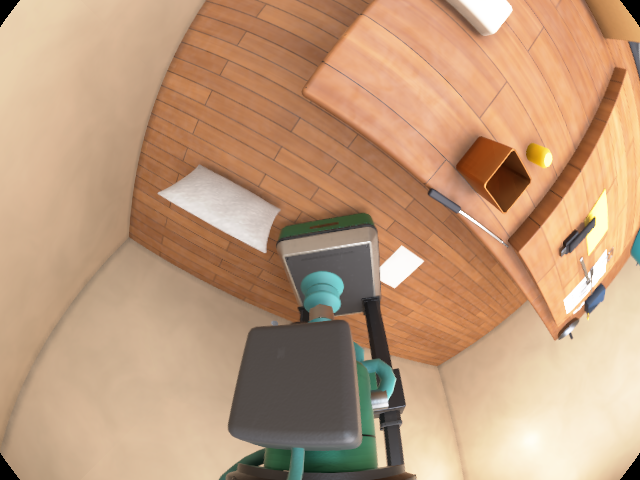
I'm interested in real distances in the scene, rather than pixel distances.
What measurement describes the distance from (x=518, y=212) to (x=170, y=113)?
4.629ft

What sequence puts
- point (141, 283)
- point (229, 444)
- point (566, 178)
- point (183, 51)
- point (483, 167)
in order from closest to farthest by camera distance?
1. point (483, 167)
2. point (566, 178)
3. point (183, 51)
4. point (229, 444)
5. point (141, 283)

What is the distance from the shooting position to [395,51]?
0.793 feet

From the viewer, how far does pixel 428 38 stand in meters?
0.223

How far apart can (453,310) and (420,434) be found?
118.4cm

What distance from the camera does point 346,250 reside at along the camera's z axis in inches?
39.96

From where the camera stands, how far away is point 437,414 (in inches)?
66.09

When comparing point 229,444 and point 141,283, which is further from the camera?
point 141,283

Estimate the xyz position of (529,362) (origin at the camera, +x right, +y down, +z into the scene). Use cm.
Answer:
(200.2, 117.1, 133.8)

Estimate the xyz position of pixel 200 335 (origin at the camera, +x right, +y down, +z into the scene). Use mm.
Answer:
(-724, 578, 1193)

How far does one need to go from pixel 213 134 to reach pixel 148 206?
0.665 m

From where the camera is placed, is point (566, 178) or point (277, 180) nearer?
point (566, 178)

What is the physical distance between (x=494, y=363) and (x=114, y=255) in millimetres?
3451

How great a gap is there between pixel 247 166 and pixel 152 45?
76.5 cm

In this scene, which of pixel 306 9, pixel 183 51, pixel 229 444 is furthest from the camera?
pixel 229 444

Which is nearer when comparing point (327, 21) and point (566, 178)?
point (566, 178)

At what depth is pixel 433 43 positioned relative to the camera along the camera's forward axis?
22.6cm

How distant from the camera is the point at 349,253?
1.022 meters

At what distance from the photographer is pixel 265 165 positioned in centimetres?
105.2

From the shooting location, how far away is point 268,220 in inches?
39.49

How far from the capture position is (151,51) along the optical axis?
0.549m

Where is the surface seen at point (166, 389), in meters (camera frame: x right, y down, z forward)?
(-0.790, 0.769, 0.831)

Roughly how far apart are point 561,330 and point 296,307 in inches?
71.36
